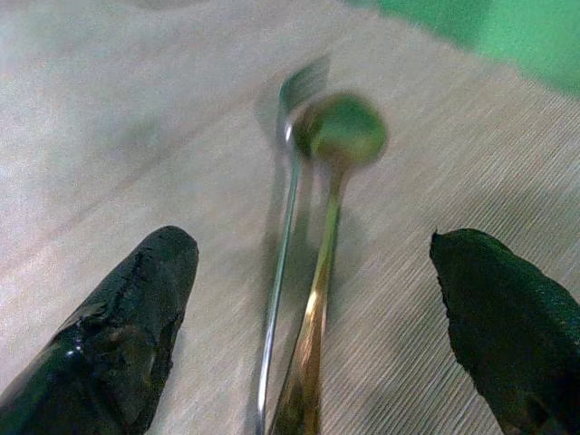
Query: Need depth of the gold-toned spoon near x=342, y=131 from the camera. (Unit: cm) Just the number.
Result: 18.4
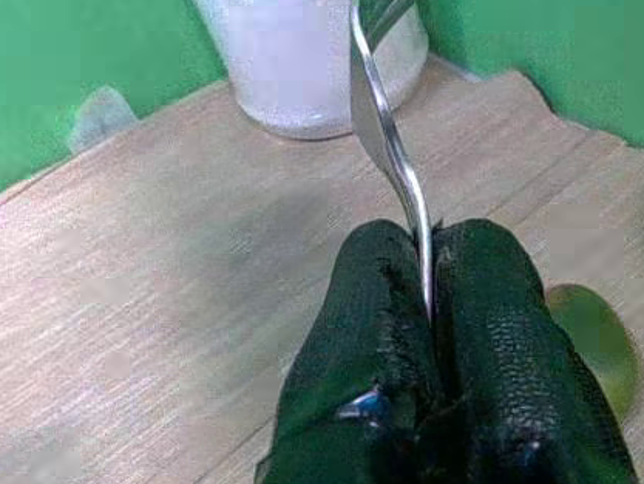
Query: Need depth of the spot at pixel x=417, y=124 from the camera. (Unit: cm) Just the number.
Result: 32.0
